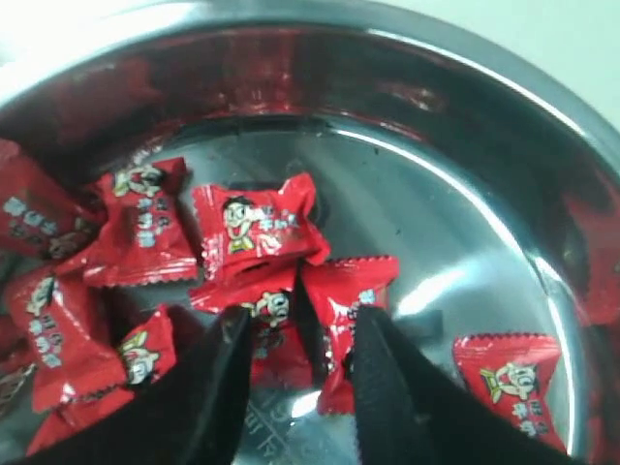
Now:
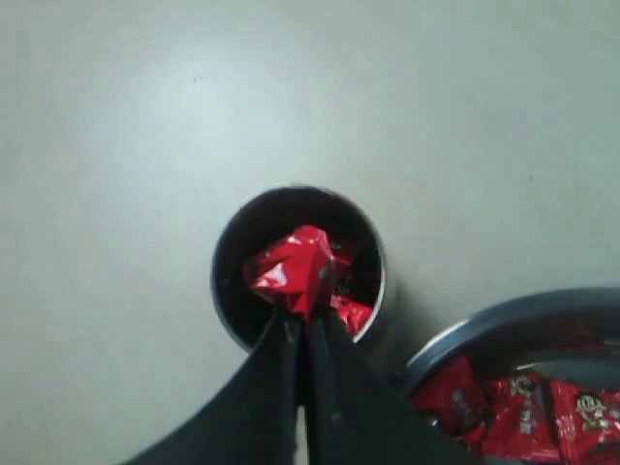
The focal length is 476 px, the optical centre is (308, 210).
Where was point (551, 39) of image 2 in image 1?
out of view
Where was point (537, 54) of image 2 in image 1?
out of view
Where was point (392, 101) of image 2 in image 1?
out of view
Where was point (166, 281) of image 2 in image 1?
out of view
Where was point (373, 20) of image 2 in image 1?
out of view
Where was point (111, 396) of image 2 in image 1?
out of view
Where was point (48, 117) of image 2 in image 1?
out of view
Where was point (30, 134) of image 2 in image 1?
out of view
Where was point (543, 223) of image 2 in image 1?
out of view
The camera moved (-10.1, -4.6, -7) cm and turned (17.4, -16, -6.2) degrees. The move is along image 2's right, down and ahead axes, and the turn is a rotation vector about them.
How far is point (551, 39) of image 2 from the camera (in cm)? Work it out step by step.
Same point in image 1: out of view, so can't triangulate
Depth by eye: about 26.3 cm
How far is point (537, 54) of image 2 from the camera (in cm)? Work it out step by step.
Same point in image 1: out of view, so can't triangulate
Depth by eye: about 26.2 cm
